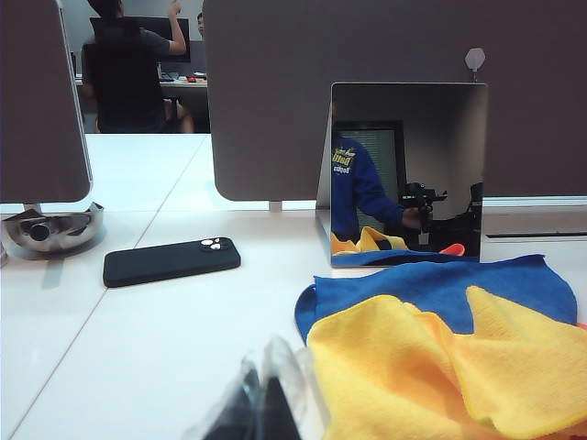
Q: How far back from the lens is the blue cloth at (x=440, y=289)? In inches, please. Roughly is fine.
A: The blue cloth at (x=440, y=289) lies at roughly 19 in from the camera.
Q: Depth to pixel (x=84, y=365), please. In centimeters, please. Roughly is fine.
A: Pixel (x=84, y=365) is at a depth of 36 cm.
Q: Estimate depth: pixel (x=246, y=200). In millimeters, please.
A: Pixel (x=246, y=200) appears at a camera distance of 699 mm.
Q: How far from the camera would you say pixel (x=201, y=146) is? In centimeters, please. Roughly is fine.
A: Pixel (x=201, y=146) is at a depth of 118 cm.
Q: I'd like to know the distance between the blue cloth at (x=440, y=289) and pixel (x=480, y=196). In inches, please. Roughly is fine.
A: The straight-line distance between the blue cloth at (x=440, y=289) and pixel (x=480, y=196) is 6 in.
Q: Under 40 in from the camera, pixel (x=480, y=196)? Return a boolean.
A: True
